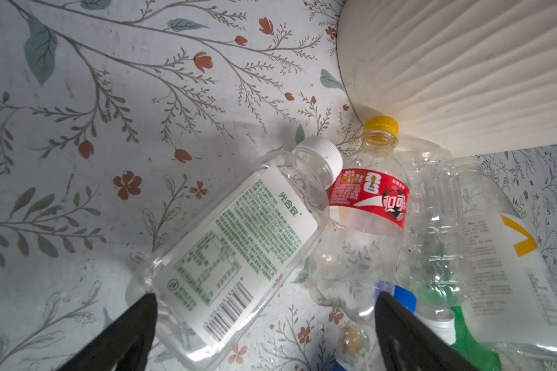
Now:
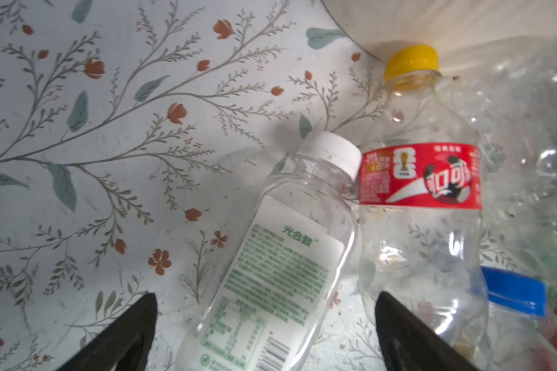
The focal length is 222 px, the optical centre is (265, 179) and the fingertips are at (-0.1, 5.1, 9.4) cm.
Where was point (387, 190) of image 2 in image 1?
[356, 197]
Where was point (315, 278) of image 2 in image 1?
[289, 244]
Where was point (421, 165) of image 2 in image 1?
[382, 187]
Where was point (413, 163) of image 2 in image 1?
[378, 185]
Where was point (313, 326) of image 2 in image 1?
[272, 291]
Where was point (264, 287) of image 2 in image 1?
[248, 236]
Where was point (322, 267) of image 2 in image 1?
[297, 236]
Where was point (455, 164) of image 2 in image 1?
[400, 195]
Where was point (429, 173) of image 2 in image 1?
[386, 195]
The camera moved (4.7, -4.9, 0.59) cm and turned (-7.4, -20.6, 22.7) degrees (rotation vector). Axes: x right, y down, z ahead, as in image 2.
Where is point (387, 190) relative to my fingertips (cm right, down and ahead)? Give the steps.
Same point in image 1: (356, 197)
Lens distortion: small
Without the rotation = (356, 197) rotated by (7.4, 20.6, -22.7) degrees = (464, 104)
Shift in y = 104 - 190 = -86 px
Pixels from centre = 104 - 179 = -75 px
Depth = (focal length * move down - pixels from centre * move ahead) / shift = (222 * (-4.9) - (-75) * 0.59) / (-86) = (-1087.8 - (-44.25)) / (-86) = -1043.55 / (-86) = 12.1 cm
Right of the camera = (x - centre x) * depth / focal length = (387 - 265) * 12.1 / 222 = 6.6 cm
Down from the camera = (y - centre y) * depth / focal length = (190 - 179) * 12.1 / 222 = 0.6 cm
From the fingertips = (right, down, depth) - fingertips = (6.6, 0.6, 12.1) - (-0.1, 5.1, 9.4) = (6.7, -4.5, 2.7) cm
Would the fingertips close on that exact spot? no
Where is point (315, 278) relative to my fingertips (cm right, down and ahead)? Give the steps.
Same point in image 1: (289, 244)
Lens distortion: small
Without the rotation = (289, 244) rotated by (7.4, 20.6, -22.7) degrees = (394, 188)
Shift in y = 188 - 278 = -90 px
Pixels from centre = 188 - 179 = 9 px
Depth = (focal length * move down - pixels from centre * move ahead) / shift = (222 * (-4.9) - 9 * 0.59) / (-90) = (-1087.8 - 5.31) / (-90) = -1093.11 / (-90) = 12.1 cm
Right of the camera ≈ 2.7 cm
Down from the camera ≈ 5.1 cm
From the fingertips = (right, down, depth) - fingertips = (2.7, 5.1, 12.1) - (-0.1, 5.1, 9.4) = (2.8, 0.0, 2.7) cm
Would the fingertips close on that exact spot? no
